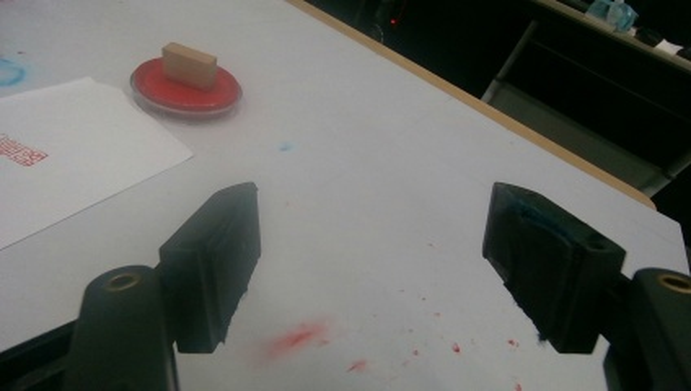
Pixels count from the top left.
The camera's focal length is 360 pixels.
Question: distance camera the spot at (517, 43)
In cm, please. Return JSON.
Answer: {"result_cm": 147.4}

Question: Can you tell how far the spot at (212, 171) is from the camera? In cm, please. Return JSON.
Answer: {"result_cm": 23.0}

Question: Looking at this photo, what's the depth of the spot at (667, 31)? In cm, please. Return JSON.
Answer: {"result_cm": 119.6}

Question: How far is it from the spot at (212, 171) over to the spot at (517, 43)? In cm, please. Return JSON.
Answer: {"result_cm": 160.8}

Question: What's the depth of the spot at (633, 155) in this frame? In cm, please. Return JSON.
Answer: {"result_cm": 138.4}

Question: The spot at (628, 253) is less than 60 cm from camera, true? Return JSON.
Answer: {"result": true}

